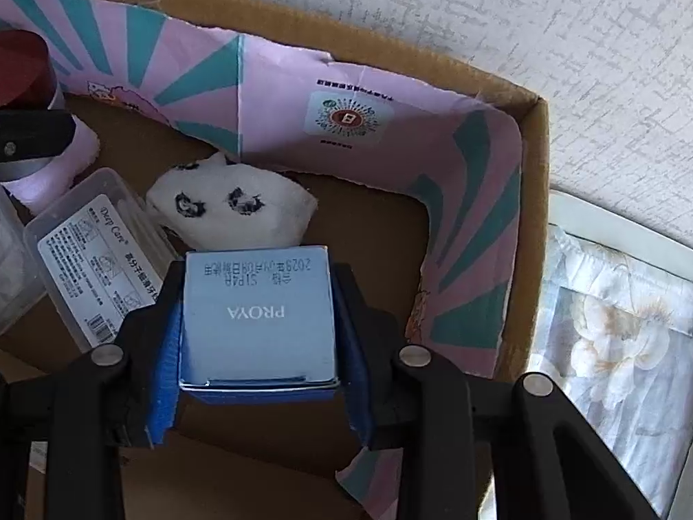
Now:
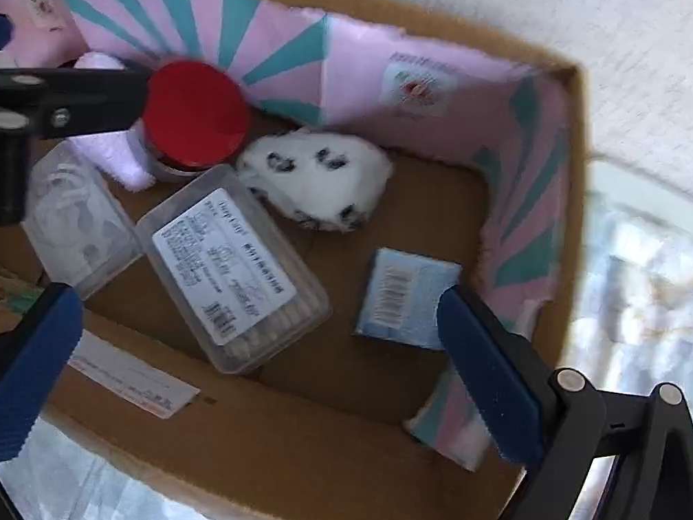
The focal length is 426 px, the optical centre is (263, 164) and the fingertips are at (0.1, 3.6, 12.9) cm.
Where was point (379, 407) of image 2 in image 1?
[307, 456]
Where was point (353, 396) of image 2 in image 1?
[282, 442]
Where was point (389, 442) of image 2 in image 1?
[317, 496]
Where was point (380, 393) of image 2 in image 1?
[309, 440]
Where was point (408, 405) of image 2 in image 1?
[343, 456]
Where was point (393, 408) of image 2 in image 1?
[324, 459]
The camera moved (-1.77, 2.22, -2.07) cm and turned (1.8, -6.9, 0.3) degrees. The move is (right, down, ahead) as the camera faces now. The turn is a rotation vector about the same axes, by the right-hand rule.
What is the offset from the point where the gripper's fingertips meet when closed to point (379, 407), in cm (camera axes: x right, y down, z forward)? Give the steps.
In image 1: (307, 456)
Lens distortion: too large to triangulate
Depth by eye ≈ 21.0 cm
Right of the camera ≈ 6.7 cm
Down from the camera ≈ 14.0 cm
Offset = (right, down, depth) - fingertips = (6.7, 14.0, 21.0) - (0.1, 3.6, 12.9) = (6.6, 10.4, 8.1) cm
Is that point where the fingertips would close? no
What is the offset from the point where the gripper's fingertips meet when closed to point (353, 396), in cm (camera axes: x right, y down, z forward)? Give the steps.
In image 1: (282, 442)
Lens distortion: too large to triangulate
Depth by eye ≈ 21.4 cm
Right of the camera ≈ 5.1 cm
Down from the camera ≈ 13.3 cm
Offset = (right, down, depth) - fingertips = (5.1, 13.3, 21.4) - (0.1, 3.6, 12.9) = (5.0, 9.7, 8.5) cm
Is that point where the fingertips would close? no
